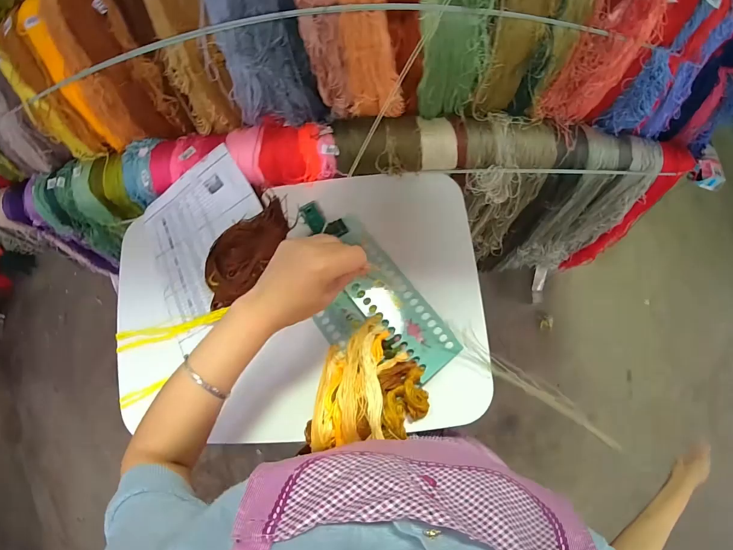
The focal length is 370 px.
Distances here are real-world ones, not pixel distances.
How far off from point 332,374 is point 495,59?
473 millimetres

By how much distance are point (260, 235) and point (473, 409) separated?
383mm

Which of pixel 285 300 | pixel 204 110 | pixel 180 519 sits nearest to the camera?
pixel 180 519

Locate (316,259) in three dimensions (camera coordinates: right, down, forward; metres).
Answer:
(-0.049, -0.015, 0.356)

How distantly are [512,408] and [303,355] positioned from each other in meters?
1.263

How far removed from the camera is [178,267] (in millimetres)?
546

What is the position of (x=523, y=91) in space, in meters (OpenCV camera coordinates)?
(0.226, -0.277, 0.465)

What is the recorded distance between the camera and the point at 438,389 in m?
0.479

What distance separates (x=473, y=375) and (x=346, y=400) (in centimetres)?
17.7

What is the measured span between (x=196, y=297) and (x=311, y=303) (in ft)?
0.888

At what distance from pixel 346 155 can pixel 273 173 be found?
0.115 meters

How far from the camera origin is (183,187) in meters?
0.551

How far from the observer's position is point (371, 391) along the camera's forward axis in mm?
452

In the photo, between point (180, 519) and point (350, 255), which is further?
point (350, 255)

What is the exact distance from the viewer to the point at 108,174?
1.752ft

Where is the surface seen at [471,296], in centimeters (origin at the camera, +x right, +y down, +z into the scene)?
(15.0, 3.0, 51.2)

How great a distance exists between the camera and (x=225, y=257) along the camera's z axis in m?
0.502

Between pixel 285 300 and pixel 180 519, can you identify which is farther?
pixel 285 300

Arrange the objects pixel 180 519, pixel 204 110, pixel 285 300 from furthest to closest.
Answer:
pixel 204 110
pixel 285 300
pixel 180 519

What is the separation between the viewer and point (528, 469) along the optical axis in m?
1.205

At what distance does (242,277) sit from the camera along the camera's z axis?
19.93 inches

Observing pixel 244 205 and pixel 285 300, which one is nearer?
pixel 285 300

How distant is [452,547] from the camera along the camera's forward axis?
17.8cm
